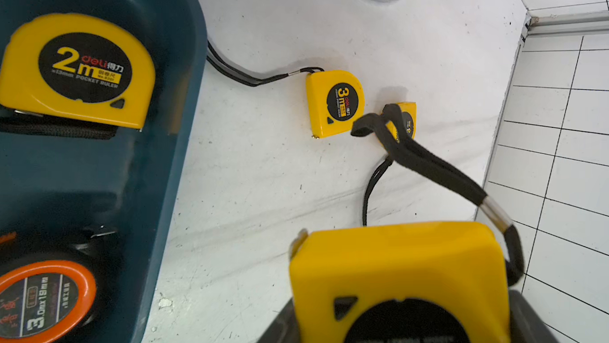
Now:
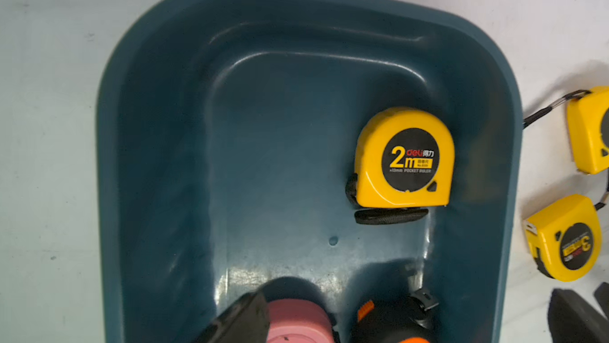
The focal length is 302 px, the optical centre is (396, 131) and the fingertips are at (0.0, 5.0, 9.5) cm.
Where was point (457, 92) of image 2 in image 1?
[168, 23]
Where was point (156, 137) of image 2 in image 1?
out of view
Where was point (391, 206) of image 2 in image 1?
[51, 113]
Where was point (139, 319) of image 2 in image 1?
out of view
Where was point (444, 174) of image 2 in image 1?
[138, 95]
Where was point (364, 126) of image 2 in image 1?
[30, 23]
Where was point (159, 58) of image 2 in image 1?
out of view
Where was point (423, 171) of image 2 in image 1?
[106, 84]
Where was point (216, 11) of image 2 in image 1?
out of view
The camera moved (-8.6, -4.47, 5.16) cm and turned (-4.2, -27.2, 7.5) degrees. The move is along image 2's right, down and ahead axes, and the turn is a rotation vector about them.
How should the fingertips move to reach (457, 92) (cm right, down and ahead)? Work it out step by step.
In image 1: (168, 23)
Lens distortion: small
Corrected for the turn = (168, 23) rotated by (4.2, 27.2, -7.5) degrees = (330, 39)
Parallax in x = 330 - 457 = -127 px
Pixels from centre = 330 - 396 = -66 px
Depth = (focal length * move right - pixels from centre * move ahead) / parallax = (302 * (-8.6) - (-66) * 5.16) / (-127) = (-2597.2 - (-340.56)) / (-127) = -2256.64 / (-127) = 17.8 cm
Right of the camera = (x - centre x) * depth / focal length = (457 - 396) * 17.8 / 302 = 3.6 cm
Down from the camera = (y - centre y) * depth / focal length = (92 - 131) * 17.8 / 302 = -2.3 cm
Offset = (right, down, depth) - fingertips = (3.6, -2.3, 17.8) - (0.0, 5.0, 9.5) = (3.6, -7.3, 8.3) cm
Would closing now pinch that exact spot? no
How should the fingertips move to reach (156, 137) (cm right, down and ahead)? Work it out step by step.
In image 1: out of view, so can't triangulate
Estimated depth ~ 11.6 cm
Right of the camera = (x - centre x) * depth / focal length = (156 - 396) * 11.6 / 302 = -9.2 cm
Down from the camera = (y - centre y) * depth / focal length = (137 - 131) * 11.6 / 302 = 0.2 cm
Offset = (right, down, depth) - fingertips = (-9.2, 0.2, 11.6) - (0.0, 5.0, 9.5) = (-9.2, -4.8, 2.1) cm
Would closing now pinch that exact spot? no
